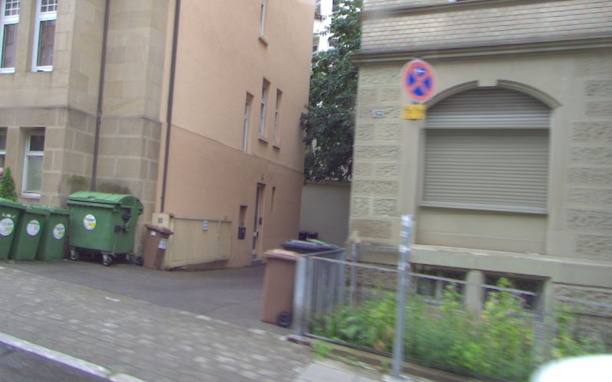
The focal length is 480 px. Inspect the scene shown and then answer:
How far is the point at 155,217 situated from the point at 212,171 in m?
3.05

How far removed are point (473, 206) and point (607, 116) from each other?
228cm

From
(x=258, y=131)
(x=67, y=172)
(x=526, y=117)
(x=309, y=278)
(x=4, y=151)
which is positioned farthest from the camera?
(x=258, y=131)

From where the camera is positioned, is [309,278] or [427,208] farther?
[427,208]

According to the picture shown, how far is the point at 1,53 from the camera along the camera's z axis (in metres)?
10.7

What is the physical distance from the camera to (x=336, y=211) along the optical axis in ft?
95.3

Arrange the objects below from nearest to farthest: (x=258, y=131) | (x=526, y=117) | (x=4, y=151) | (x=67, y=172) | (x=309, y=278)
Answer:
(x=309, y=278)
(x=526, y=117)
(x=67, y=172)
(x=4, y=151)
(x=258, y=131)

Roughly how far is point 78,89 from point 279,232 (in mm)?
10607

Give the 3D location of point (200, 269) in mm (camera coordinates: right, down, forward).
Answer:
(-2947, 2109, 13054)

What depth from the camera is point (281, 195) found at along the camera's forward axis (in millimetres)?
19167

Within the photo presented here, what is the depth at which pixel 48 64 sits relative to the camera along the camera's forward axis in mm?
10850

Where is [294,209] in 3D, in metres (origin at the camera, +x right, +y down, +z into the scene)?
(-0.51, 0.76, 21.00)

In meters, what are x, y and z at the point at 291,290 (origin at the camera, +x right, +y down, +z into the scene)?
(-0.19, 1.23, 6.14)

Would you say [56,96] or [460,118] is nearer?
[460,118]

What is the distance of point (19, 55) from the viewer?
10.3m

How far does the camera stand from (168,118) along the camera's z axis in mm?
11257

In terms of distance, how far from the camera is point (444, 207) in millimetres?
8633

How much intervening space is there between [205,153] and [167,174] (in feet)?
6.40

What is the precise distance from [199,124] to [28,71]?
430 cm

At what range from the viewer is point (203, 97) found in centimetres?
1296

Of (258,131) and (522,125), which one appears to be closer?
(522,125)

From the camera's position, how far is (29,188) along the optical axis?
1029 centimetres

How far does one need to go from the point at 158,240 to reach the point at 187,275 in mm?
1145
